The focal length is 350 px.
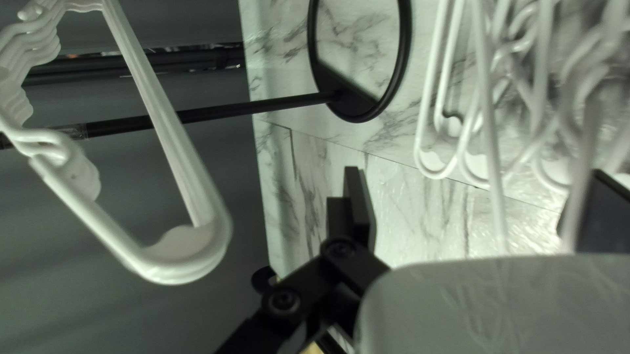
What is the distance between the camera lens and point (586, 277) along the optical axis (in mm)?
78

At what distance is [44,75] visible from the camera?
1.878ft

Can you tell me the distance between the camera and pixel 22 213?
610 mm

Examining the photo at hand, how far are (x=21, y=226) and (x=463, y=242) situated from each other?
27.61 inches

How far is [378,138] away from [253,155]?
475 mm

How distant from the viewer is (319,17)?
383mm

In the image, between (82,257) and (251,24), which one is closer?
(251,24)

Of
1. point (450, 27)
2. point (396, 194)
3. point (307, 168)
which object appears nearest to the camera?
point (450, 27)

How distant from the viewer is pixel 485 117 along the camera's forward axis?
0.745 feet

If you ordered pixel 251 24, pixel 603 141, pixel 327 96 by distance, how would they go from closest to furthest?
pixel 603 141 < pixel 327 96 < pixel 251 24

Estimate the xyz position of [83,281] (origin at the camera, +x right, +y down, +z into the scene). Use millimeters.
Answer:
(-437, 178, 676)

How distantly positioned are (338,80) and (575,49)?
220 millimetres

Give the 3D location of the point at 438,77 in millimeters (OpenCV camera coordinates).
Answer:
(90, -80, 265)

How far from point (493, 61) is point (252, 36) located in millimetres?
427

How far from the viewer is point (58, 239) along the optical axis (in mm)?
643

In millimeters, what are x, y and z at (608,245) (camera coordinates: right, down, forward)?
(101, 21, 125)

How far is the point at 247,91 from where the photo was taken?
0.74 metres

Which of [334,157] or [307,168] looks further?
[307,168]

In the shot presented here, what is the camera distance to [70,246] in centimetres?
65.4

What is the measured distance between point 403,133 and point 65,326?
727 millimetres

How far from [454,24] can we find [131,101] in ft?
1.94

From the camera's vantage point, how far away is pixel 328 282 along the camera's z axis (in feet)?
0.34

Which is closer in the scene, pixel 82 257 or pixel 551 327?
pixel 551 327
